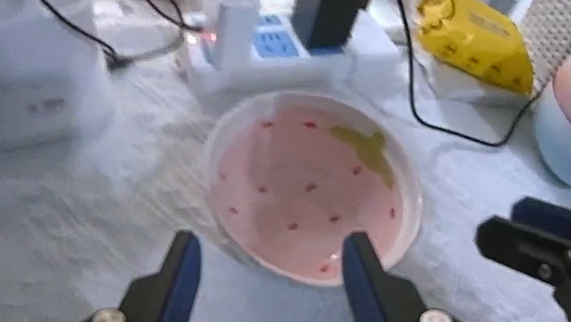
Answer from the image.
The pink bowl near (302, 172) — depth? 263 mm.
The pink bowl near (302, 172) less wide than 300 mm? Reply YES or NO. YES.
